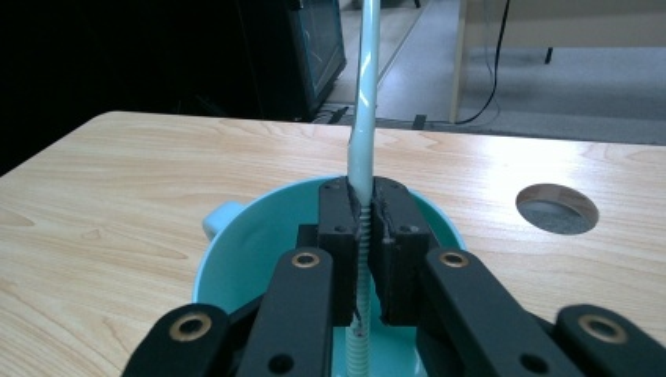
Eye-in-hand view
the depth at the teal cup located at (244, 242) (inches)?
around 5.3 inches
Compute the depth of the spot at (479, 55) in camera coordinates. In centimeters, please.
around 182.4 centimeters
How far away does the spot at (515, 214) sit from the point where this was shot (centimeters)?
around 23.5 centimeters
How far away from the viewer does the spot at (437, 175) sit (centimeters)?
around 27.8 centimeters
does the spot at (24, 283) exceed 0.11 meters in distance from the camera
yes
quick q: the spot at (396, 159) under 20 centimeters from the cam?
no
